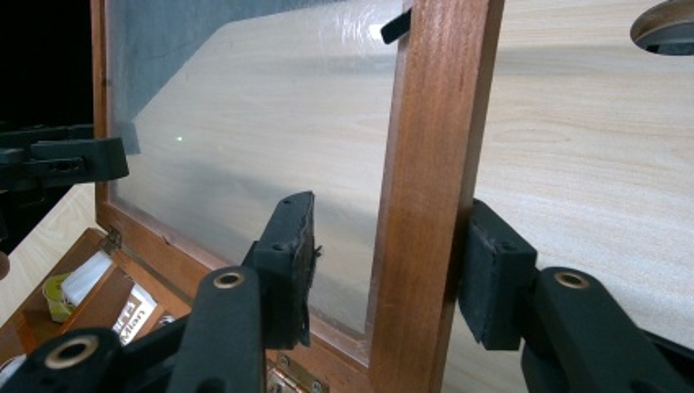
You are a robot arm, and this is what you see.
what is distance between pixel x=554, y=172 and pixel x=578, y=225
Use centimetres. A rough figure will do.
3
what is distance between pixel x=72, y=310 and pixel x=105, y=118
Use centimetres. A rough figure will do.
12
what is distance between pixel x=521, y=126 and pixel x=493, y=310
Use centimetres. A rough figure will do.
15
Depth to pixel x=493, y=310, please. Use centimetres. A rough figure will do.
7
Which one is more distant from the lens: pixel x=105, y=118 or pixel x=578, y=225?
pixel x=105, y=118
